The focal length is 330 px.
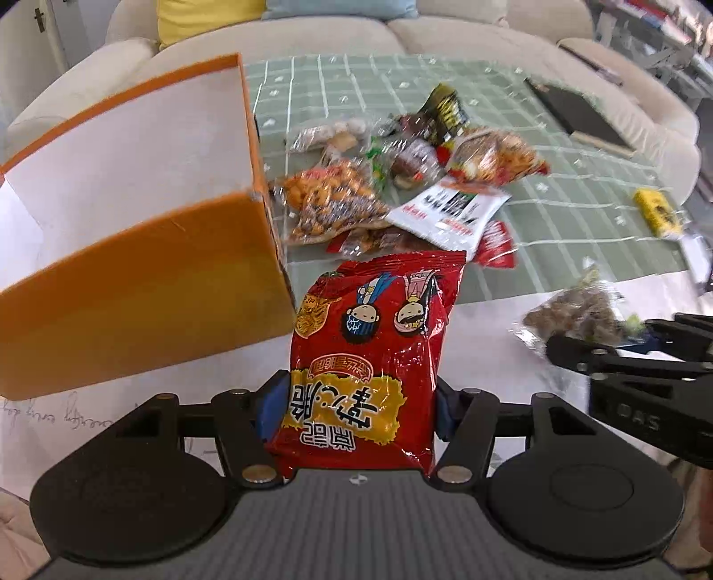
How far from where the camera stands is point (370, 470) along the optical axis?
63 millimetres

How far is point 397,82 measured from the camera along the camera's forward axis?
1.406 ft

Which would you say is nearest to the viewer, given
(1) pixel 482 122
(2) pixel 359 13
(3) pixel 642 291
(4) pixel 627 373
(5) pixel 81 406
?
(4) pixel 627 373

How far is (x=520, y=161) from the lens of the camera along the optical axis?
0.251m

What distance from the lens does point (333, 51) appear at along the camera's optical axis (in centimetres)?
51.0

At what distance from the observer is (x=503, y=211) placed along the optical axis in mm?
280

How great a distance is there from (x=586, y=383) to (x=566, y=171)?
26.5 cm

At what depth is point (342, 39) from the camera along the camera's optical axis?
21.61 inches

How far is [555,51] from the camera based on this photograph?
649 millimetres

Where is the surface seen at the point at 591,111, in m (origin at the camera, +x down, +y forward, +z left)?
(-0.343, 0.424, -0.430)

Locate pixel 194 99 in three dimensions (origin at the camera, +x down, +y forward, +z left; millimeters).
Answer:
(-179, 234, 146)

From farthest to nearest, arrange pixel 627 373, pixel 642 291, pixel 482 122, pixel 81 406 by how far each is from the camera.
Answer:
1. pixel 482 122
2. pixel 642 291
3. pixel 81 406
4. pixel 627 373

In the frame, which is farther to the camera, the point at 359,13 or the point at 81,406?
the point at 359,13

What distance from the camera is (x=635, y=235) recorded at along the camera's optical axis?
0.277 metres

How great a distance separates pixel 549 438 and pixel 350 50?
689mm

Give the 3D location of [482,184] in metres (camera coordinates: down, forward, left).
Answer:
(-0.099, 0.264, -0.109)

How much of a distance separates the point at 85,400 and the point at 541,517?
0.282 m

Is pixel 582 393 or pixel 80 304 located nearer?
pixel 80 304

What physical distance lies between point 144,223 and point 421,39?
0.763m

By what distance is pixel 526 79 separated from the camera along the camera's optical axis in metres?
0.470

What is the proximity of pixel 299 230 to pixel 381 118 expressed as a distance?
0.693 ft

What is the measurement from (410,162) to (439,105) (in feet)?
0.373

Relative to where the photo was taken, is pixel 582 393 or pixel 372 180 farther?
pixel 372 180
